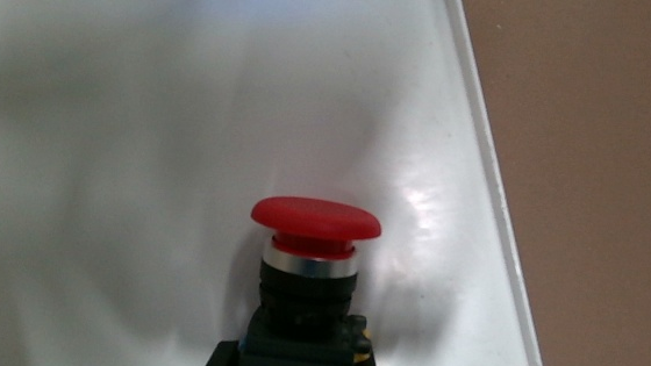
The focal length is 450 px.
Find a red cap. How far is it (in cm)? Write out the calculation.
Location: (315, 228)
Endpoints: (256, 221), (377, 236)
Apparent size = sqrt((377 - 256)^2 + (236 - 221)^2) = 122 px
Actual size: about 3.6 cm
Distance from the camera = focal length * actual size / apparent size = 450 * 3.6 / 122 = 13.3 cm
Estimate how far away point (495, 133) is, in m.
0.29
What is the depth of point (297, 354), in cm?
13.0
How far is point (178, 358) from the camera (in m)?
0.16
